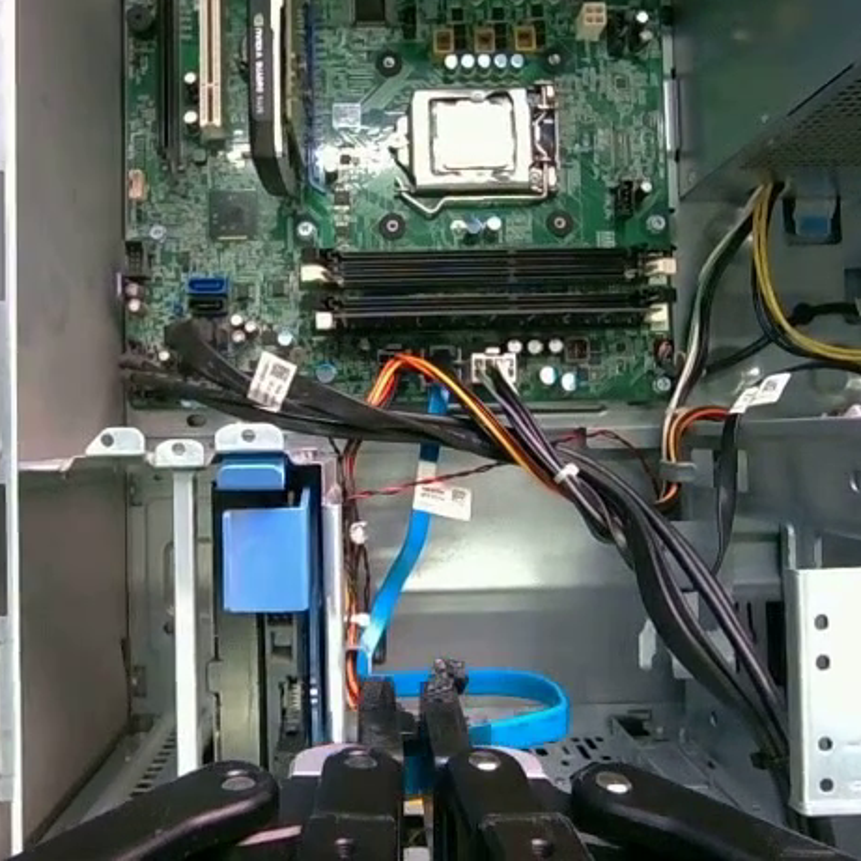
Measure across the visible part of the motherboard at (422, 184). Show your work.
Real size: about 24.0 cm
Endpoints: (127, 184), (667, 184)
Apparent size = 667 - 127 = 540 px
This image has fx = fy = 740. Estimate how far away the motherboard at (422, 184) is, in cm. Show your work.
Distance from the camera = focal length * real size / apparent size = 740 * 24.0 / 540 = 32.9 cm
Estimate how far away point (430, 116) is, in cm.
32.6
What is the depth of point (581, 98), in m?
0.331
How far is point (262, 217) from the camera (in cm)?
32.9
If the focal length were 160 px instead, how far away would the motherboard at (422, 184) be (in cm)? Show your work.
Distance from the camera = focal length * real size / apparent size = 160 * 24.0 / 540 = 7.1 cm
